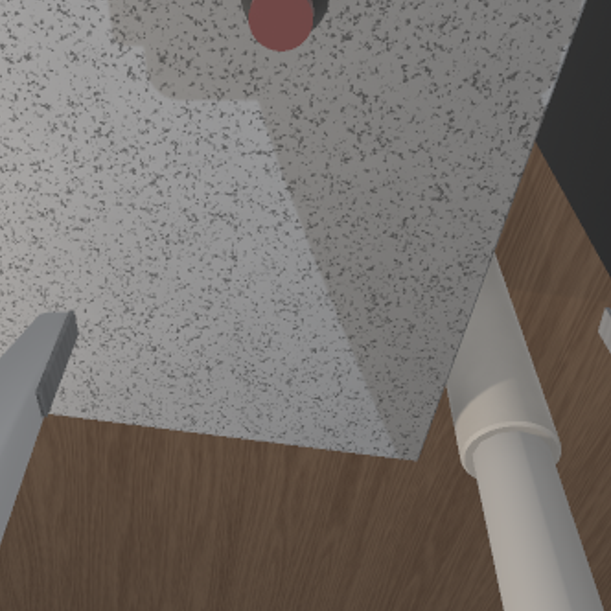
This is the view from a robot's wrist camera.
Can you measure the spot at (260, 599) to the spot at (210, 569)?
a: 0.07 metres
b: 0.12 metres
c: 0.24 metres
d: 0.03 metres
c
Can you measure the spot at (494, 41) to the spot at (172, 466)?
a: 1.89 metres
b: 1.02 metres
a
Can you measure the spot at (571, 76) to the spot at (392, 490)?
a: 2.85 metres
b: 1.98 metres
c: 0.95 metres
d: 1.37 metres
d
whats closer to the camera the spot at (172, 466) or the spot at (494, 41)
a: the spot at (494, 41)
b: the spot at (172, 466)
a
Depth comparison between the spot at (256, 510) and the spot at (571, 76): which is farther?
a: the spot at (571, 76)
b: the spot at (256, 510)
b
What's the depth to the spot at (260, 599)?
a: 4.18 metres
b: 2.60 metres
b
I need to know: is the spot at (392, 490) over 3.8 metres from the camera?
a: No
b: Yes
a
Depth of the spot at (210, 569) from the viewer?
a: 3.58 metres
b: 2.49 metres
b
